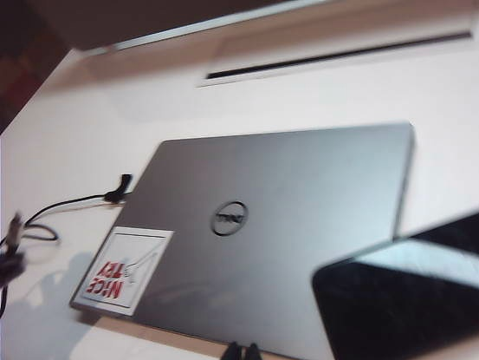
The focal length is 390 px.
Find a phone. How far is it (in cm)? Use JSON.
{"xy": [414, 294], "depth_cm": 26.8}
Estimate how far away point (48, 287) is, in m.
0.48
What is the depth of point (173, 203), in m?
0.44
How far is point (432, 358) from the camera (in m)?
0.26
